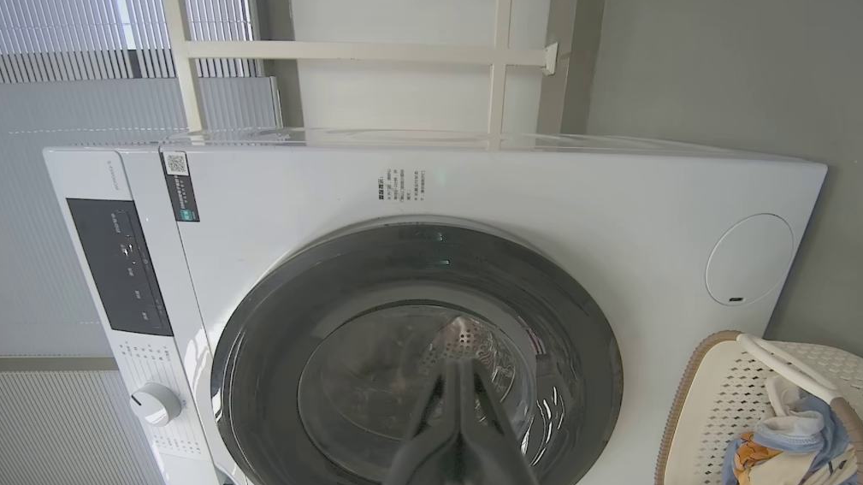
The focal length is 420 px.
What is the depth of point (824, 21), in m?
0.428
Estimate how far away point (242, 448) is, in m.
0.488
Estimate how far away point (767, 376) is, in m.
0.465
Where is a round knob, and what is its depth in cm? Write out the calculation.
Position in the image: (156, 403)
Edge pixels: (140, 388), (171, 419)
Size in the image = sqrt((171 - 140)**2 + (419 - 388)**2) = 44 px
Physical size ~ 5.0 cm
Distance = focal length * physical size / size in the image = 420 * 5.0 / 44 = 47.7 cm
